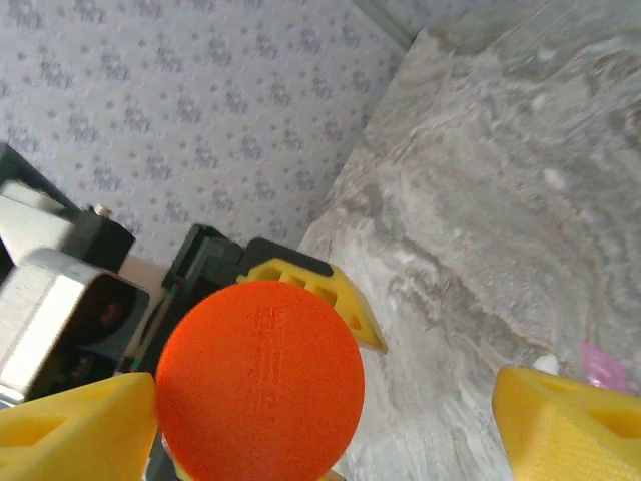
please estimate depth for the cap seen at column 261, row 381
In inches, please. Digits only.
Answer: 3.6
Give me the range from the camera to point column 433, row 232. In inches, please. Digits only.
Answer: 19.1
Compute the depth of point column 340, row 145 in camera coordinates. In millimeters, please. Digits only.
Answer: 823
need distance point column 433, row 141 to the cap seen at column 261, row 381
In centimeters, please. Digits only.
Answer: 53.2
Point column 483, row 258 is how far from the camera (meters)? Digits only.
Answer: 0.408
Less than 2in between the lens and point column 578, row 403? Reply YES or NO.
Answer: NO.
